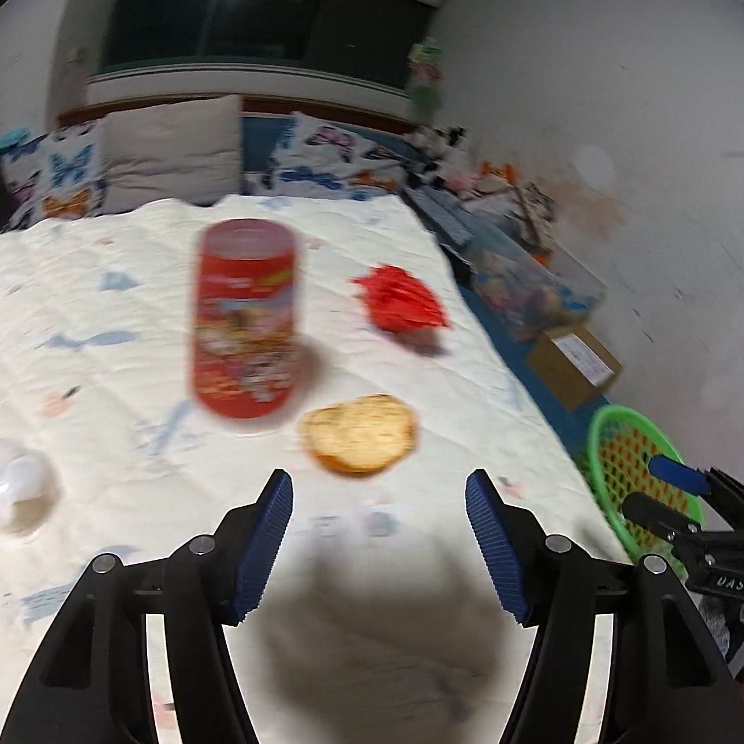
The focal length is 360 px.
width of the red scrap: 0.058 meters
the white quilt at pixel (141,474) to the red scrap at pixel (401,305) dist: 0.241 meters
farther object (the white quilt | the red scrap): the red scrap
